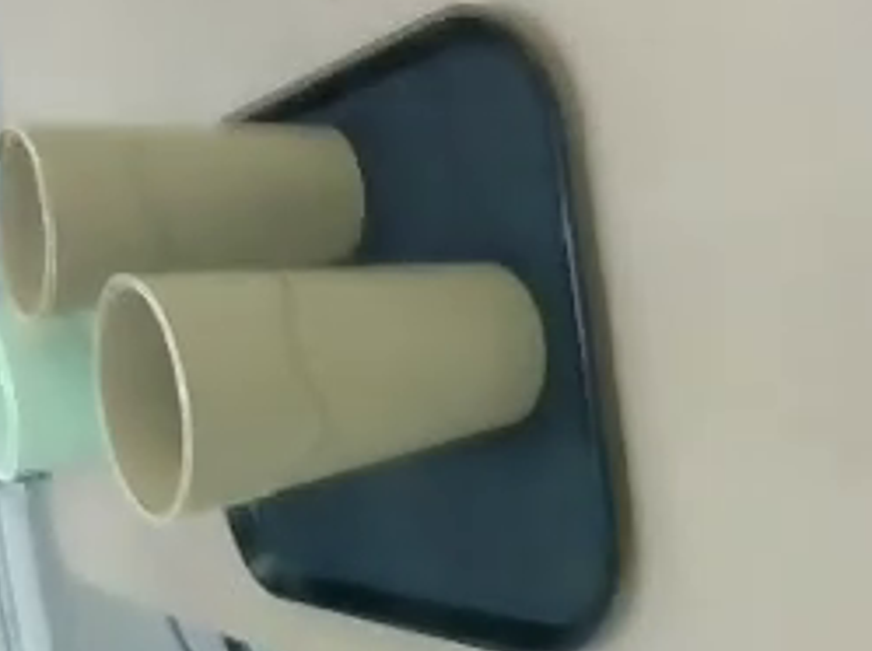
End to end, the tan cup at (253, 386) spans about 170mm.
Comparing the tray at (485, 540) with the tan cup at (253, 386), the nearer to the camera is the tan cup.
The tan cup at (253, 386) measures 73mm across.
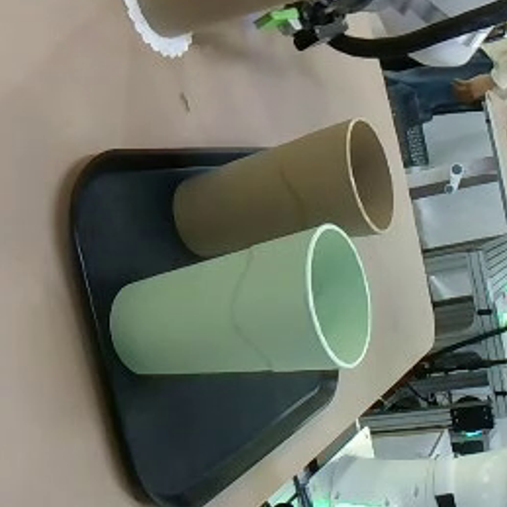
End to end, the mint cup at (282, 304) spans about 169mm.
Comparing the mint cup at (282, 304) with the tray at (192, 431), the nearer to the camera is the mint cup.
The mint cup at (282, 304) measures 71mm across.
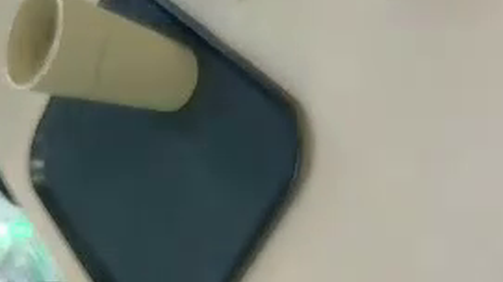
Comparing the black tray at (166, 201) with the tan cup at (71, 49), the nearer to the camera is the tan cup.
